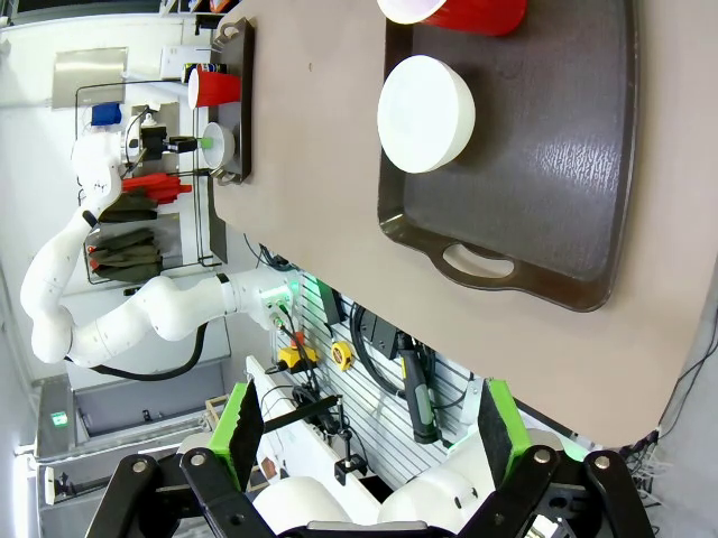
What's the depth to the point at (111, 283) in feet? Just the number.
12.9
Of the point at (54, 433) and the point at (167, 399), is the latter farther from the camera? Reply YES or NO.
YES
What's the range from the camera to the point at (293, 182) in feet? Just the number.
2.3
how far away is the point at (462, 350) from the camera in this shot
(Unit: feet) Just the number.
1.4
What distance is the point at (53, 22) from the camera at in feet? Just the number.
8.5
